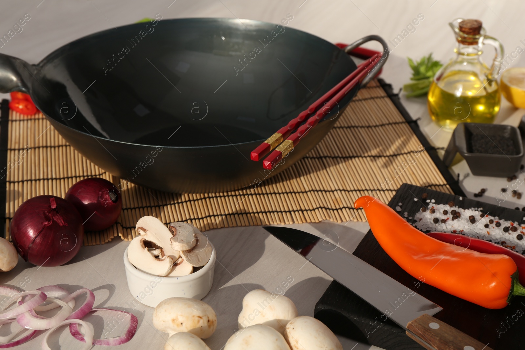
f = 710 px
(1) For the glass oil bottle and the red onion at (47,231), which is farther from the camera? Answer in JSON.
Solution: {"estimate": "glass oil bottle"}
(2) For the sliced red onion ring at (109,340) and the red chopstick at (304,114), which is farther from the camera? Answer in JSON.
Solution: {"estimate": "red chopstick"}
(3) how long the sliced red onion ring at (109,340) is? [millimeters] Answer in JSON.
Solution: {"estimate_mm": 57}
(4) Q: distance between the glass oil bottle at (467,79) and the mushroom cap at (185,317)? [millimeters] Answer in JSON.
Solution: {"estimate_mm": 518}
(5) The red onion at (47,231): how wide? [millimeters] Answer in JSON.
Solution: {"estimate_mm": 67}
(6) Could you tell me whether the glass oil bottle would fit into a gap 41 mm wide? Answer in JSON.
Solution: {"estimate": false}
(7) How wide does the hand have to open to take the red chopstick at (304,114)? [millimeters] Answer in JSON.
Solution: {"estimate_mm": 7}
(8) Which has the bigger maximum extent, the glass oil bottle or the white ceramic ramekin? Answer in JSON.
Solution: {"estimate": "glass oil bottle"}
